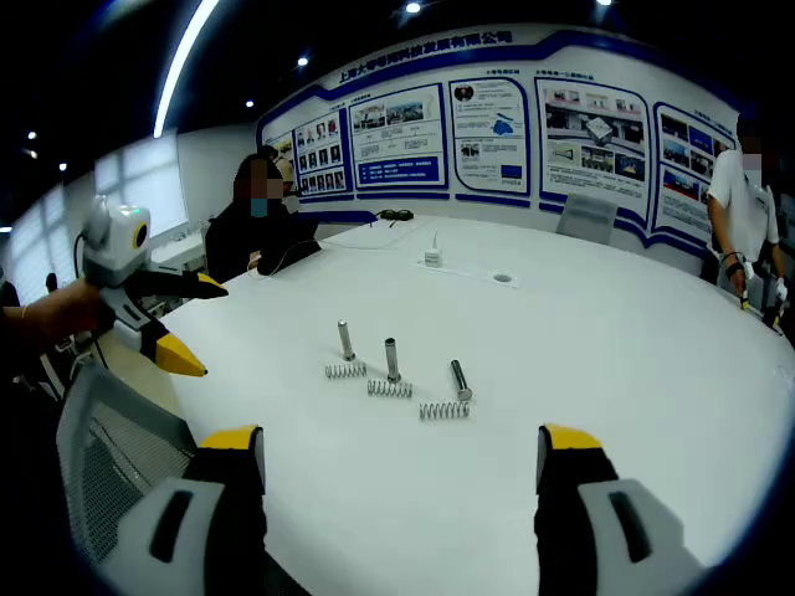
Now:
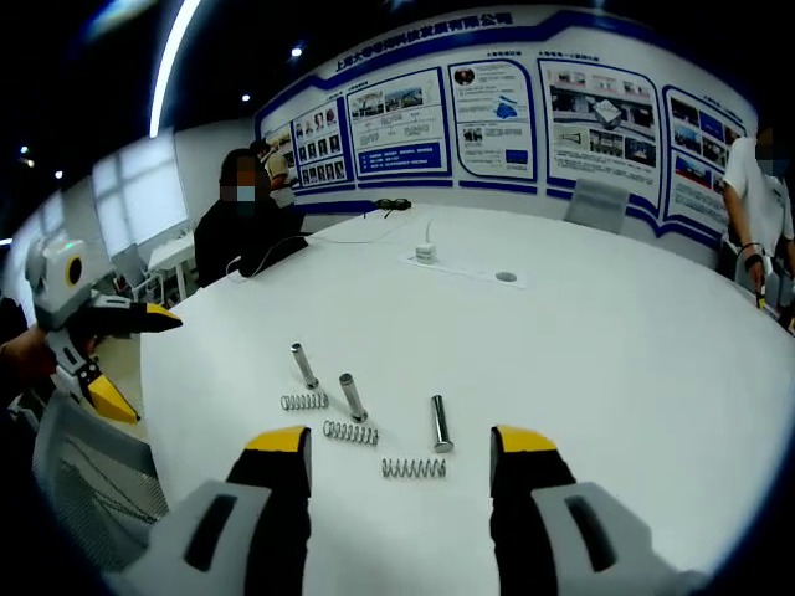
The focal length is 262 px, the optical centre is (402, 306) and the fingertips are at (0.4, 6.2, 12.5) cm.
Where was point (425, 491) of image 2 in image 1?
[453, 428]
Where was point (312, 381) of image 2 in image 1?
[350, 355]
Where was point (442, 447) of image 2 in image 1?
[464, 394]
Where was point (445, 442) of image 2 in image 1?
[466, 390]
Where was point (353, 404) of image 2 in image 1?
[392, 366]
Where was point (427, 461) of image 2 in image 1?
[454, 403]
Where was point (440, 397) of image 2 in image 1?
[457, 361]
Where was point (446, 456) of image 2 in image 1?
[468, 401]
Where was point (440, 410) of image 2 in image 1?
[458, 370]
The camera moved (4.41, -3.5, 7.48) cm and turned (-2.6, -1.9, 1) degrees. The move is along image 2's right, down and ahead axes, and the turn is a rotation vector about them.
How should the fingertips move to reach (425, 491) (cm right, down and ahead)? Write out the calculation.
Same point in image 1: (453, 428)
Lens distortion: too large to triangulate
Depth by eye ≈ 16.8 cm
Right of the camera ≈ 1.8 cm
Down from the camera ≈ 14.5 cm
Offset = (right, down, depth) − fingertips = (1.8, 14.5, 16.8) − (0.4, 6.2, 12.5) = (1.4, 8.3, 4.3) cm
Between the fingers? no
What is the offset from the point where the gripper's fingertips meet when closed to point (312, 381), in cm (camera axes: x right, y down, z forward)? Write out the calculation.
Same point in image 1: (350, 355)
Lens distortion: too large to triangulate
Depth by eye ≈ 27.3 cm
Right of the camera ≈ -10.1 cm
Down from the camera ≈ 8.4 cm
Offset = (right, down, depth) − fingertips = (-10.1, 8.4, 27.3) − (0.4, 6.2, 12.5) = (-10.5, 2.2, 14.8) cm
Between the fingers? no
